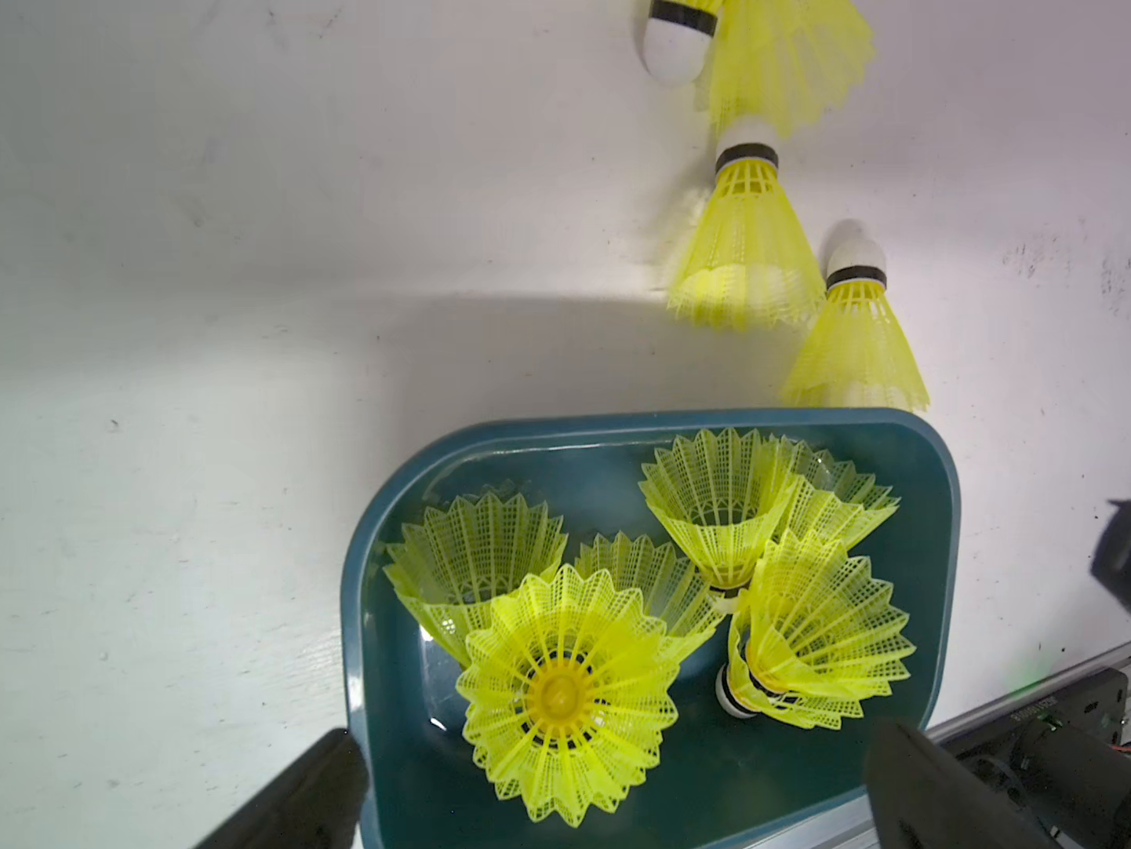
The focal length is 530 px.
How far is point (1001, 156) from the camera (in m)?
0.291
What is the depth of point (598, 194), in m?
0.216
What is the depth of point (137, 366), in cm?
17.4
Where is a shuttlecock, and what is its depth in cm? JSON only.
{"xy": [566, 679], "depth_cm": 18.6}
